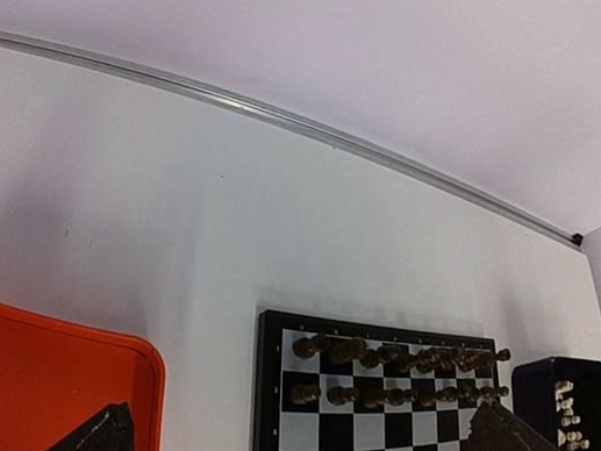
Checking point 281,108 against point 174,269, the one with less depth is point 174,269.
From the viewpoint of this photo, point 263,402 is 27 cm away.
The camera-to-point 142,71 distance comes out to 38 cm.
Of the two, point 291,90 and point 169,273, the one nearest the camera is point 169,273.
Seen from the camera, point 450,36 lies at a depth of 35 cm.
